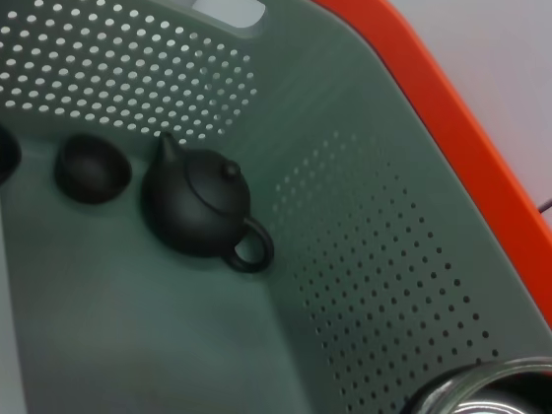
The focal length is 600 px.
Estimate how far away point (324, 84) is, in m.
0.40
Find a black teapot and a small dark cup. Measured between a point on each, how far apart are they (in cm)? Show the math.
Black teapot: pixel (202, 203), depth ≈ 38.2 cm
Small dark cup: pixel (92, 167), depth ≈ 37.7 cm
Difference in the image plane ≈ 7.3 cm
Depth difference = 38.2 − 37.7 = 0.5 cm
Total distance = √(difference in the image plane² + depth difference²) = √(7.3² + 0.5²) = 7.3 cm
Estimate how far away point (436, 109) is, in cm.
34.4
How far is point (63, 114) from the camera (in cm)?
36.9
